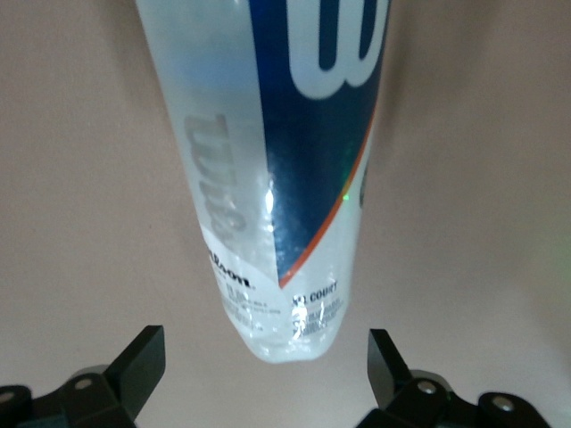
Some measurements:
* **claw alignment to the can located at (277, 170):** right: 1 centimetre; up: 8 centimetres
